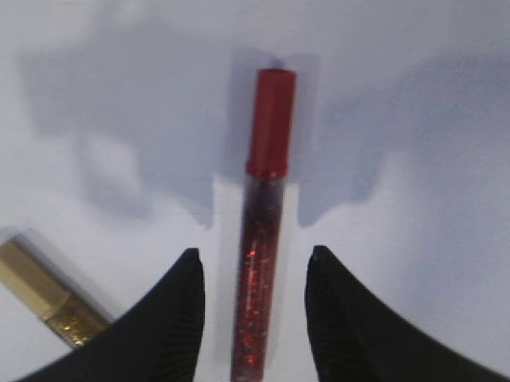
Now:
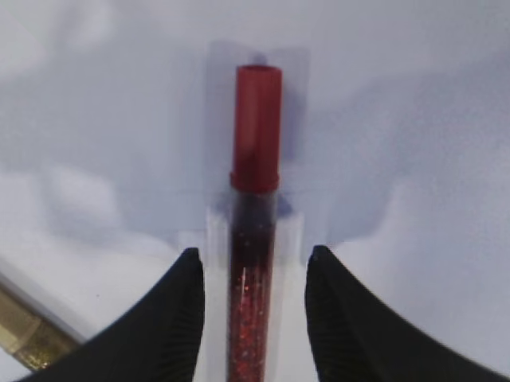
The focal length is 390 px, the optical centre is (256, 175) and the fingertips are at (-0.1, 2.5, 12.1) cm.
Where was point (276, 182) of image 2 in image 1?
[285, 170]
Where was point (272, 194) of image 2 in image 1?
[281, 180]
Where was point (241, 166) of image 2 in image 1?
[256, 156]
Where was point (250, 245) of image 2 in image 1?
[260, 224]
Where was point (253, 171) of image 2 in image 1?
[266, 159]
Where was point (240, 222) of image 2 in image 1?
[252, 204]
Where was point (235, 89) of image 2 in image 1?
[255, 90]
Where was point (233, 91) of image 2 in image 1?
[253, 90]
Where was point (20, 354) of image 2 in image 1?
[51, 322]
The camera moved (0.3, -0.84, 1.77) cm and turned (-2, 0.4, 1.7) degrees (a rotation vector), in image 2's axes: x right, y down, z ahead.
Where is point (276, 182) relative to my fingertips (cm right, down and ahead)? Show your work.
Match in image 1: (285, 170)
Lens distortion: small
Corrected for the turn = (285, 170) rotated by (2, -0.4, -1.7) degrees = (282, 156)
Parallax in y = 156 - 182 = -26 px
Pixels from centre = 156 - 175 = -19 px
Depth = (focal length × move down - pixels from centre × move ahead) / parallax = (390 × (-0.84) - (-19) × 1.77) / (-26) = (-327.6 - (-33.63)) / (-26) = -293.97 / (-26) = 11.3 cm
Right of the camera = (x - centre x) × depth / focal length = (276 - 256) × 11.3 / 390 = 0.6 cm
Down from the camera = (y - centre y) × depth / focal length = (182 - 175) × 11.3 / 390 = 0.2 cm
Offset = (right, down, depth) - fingertips = (0.6, 0.2, 11.3) - (-0.1, 2.5, 12.1) = (0.7, -2.3, -0.8) cm
If I closed now, would that point be between the fingertips? no
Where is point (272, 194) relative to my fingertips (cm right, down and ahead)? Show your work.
Match in image 1: (281, 180)
Lens distortion: small
Corrected for the turn = (281, 180) rotated by (2, -0.4, -1.7) degrees = (278, 166)
Parallax in y = 166 - 194 = -28 px
Pixels from centre = 166 - 175 = -9 px
Depth = (focal length × move down - pixels from centre × move ahead) / parallax = (390 × (-0.84) - (-9) × 1.77) / (-28) = (-327.6 - (-15.93)) / (-28) = -311.67 / (-28) = 11.1 cm
Right of the camera = (x - centre x) × depth / focal length = (272 - 256) × 11.1 / 390 = 0.5 cm
Down from the camera = (y - centre y) × depth / focal length = (194 - 175) × 11.1 / 390 = 0.5 cm
Offset = (right, down, depth) - fingertips = (0.5, 0.5, 11.1) - (-0.1, 2.5, 12.1) = (0.6, -2.0, -1.0) cm
If I closed now, would that point be between the fingertips? no
